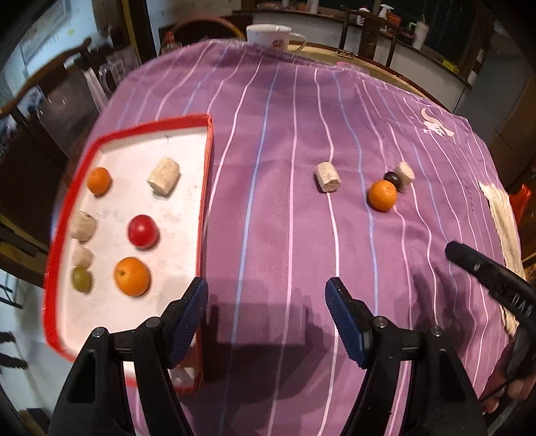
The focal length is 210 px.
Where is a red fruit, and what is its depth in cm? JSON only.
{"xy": [143, 230], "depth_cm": 16.4}
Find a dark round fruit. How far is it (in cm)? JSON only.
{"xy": [391, 178], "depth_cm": 20.9}
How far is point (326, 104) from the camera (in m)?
0.304
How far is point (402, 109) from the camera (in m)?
0.337
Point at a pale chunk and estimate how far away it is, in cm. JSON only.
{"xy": [328, 177], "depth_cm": 20.4}
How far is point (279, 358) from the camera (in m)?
0.146
